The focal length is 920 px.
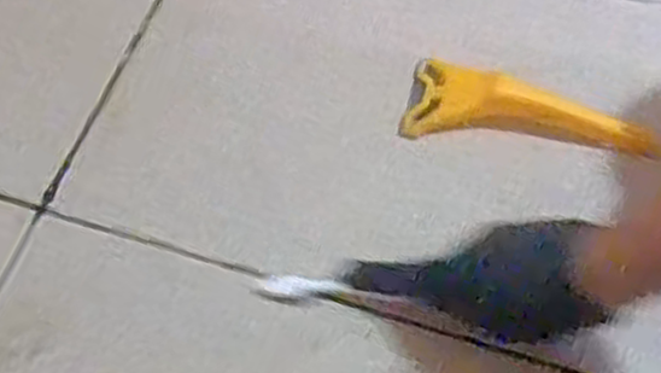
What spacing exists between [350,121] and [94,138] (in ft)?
0.55

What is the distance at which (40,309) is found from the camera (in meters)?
0.56

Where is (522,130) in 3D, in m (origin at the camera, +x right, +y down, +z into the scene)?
(0.127, -0.037, 0.601)

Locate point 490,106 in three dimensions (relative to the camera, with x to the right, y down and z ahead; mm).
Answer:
(104, -52, 592)

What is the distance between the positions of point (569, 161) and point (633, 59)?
10.2cm

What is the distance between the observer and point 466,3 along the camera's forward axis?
0.66 meters

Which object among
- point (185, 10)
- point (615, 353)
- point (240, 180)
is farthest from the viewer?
point (185, 10)

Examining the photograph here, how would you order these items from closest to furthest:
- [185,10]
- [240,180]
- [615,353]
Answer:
[615,353], [240,180], [185,10]

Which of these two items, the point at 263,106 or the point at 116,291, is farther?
the point at 263,106

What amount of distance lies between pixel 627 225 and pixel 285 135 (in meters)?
0.23

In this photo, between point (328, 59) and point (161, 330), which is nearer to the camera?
point (161, 330)

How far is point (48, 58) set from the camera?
0.67 m

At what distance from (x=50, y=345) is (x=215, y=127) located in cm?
17.2

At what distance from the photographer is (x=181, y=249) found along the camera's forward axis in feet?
1.85

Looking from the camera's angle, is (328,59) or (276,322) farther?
(328,59)

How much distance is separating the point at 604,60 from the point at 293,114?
21.9cm

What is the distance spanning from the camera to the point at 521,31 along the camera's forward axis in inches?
25.36

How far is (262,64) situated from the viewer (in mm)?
639

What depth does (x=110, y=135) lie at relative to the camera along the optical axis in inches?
24.14

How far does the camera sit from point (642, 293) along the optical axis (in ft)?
1.79

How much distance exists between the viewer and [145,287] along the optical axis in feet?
1.83

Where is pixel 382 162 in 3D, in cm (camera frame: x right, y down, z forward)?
(3.4, -1.6, 59.4)

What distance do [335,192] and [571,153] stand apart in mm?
156
